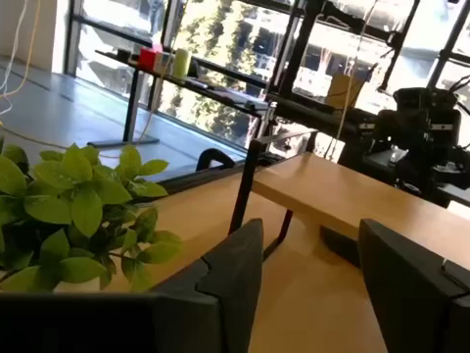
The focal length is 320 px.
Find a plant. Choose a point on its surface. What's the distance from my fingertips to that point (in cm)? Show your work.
Where the fingertips would meet: at (309, 235), depth ≈ 11.0 cm
Plant: at (47, 228), depth ≈ 18.8 cm
Ahead = object depth - fingertip depth = 18.8 - 11.0 = 7.8 cm
Right of the fingertips ≈ -15.0 cm
Down from the fingertips ≈ 1.0 cm
Distance = √(ahead² + right² + down²) = √(7.8² + (-15.0)² + 1.0²) = 16.9 cm
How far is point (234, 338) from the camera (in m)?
0.068
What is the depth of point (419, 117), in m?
0.542
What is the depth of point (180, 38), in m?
3.475
